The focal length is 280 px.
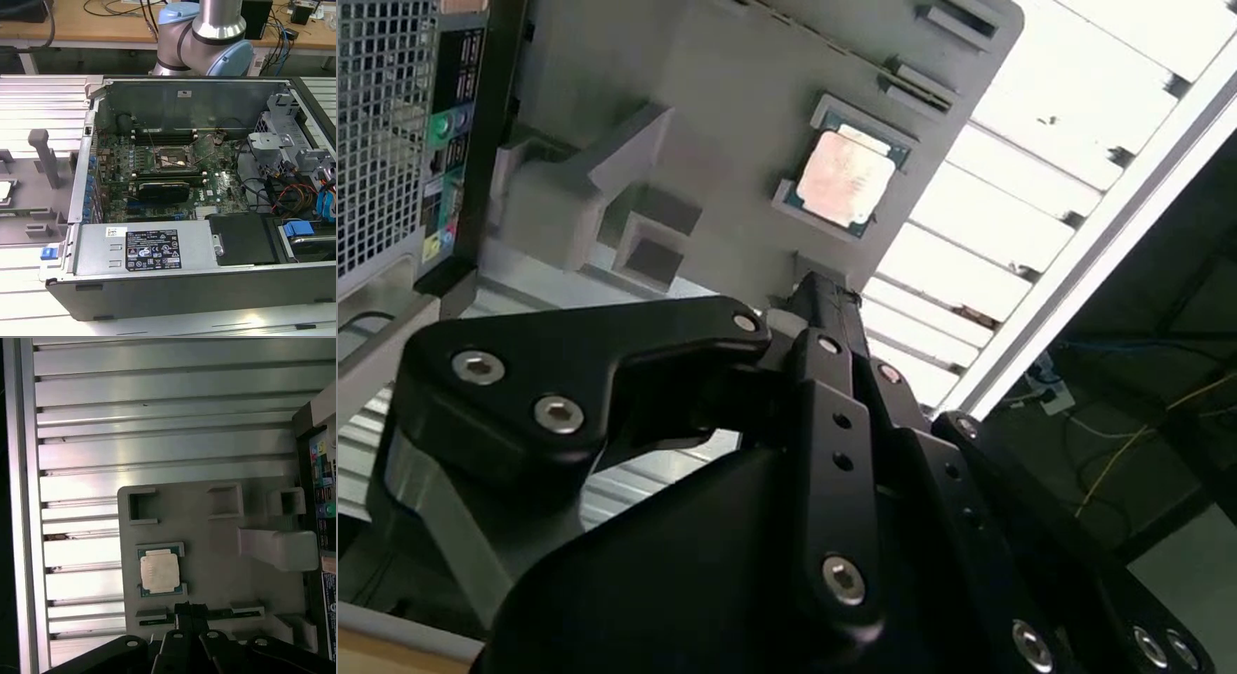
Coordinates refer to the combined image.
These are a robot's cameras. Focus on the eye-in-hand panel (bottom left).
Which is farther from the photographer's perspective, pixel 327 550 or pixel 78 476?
pixel 78 476

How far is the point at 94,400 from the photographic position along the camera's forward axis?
0.349 metres

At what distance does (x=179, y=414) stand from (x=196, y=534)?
152 mm

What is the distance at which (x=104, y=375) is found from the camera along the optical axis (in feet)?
1.151

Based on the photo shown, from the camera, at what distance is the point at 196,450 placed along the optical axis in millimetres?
345

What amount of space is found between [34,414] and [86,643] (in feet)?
0.947

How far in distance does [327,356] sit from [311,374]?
33 millimetres

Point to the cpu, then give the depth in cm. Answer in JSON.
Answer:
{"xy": [159, 570], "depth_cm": 31.6}

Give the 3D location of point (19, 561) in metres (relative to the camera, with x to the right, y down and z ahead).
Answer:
(-0.180, 0.067, 0.335)

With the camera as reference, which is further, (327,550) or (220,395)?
(220,395)

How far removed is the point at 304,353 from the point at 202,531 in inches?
10.43

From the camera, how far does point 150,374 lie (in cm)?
35.1

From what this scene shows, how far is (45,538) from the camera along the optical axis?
0.342 m

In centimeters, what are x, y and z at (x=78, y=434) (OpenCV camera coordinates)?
(-11.2, -8.9, 34.7)

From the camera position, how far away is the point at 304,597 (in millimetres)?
331

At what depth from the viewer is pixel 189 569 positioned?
33.1 centimetres

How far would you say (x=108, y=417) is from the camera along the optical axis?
0.348m

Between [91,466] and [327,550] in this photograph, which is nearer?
[327,550]
